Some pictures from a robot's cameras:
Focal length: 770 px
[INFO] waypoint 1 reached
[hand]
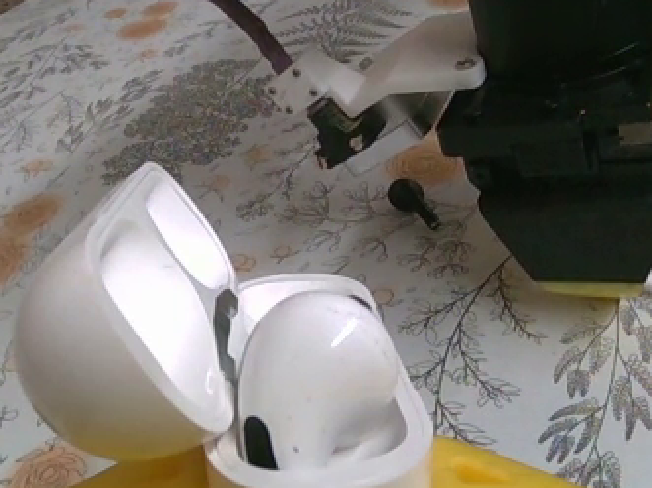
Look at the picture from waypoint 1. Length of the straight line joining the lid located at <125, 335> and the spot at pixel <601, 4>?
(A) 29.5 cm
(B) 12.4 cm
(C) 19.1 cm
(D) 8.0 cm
(C)
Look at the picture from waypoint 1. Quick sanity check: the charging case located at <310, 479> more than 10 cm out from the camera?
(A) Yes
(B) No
(B)
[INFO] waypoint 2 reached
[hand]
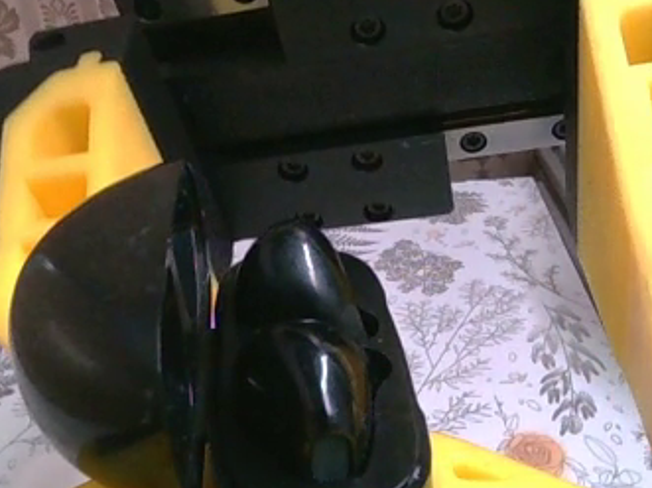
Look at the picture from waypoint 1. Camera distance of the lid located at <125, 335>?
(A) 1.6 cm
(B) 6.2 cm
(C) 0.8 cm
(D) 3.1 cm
(B)
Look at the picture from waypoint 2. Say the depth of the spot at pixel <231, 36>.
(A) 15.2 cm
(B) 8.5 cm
(A)
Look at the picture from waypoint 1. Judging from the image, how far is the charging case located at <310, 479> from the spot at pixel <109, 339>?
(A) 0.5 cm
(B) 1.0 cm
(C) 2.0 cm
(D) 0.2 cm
(C)
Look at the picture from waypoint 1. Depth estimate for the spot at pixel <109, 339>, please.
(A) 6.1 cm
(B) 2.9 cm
(A)
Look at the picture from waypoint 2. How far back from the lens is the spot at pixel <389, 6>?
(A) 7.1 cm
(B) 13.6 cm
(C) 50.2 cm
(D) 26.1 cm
(B)
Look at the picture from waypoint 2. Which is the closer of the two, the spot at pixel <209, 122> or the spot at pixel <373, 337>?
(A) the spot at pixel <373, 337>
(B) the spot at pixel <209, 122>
(A)
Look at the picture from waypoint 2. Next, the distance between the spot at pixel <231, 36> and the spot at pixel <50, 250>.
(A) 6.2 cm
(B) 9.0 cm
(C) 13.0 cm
(B)
